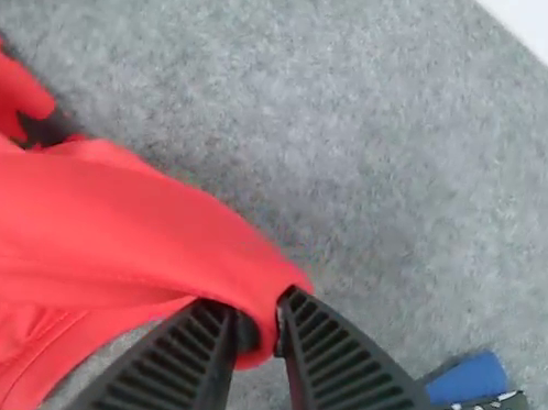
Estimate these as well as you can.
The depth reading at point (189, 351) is 4.1 inches.
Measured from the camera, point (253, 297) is 4.9 inches away.
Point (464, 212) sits 14.0 inches from the camera.
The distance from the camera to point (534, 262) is 14.7 inches.
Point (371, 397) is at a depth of 3.5 inches.
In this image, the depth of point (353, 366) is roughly 3.9 inches.
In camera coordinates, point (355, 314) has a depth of 12.5 inches.
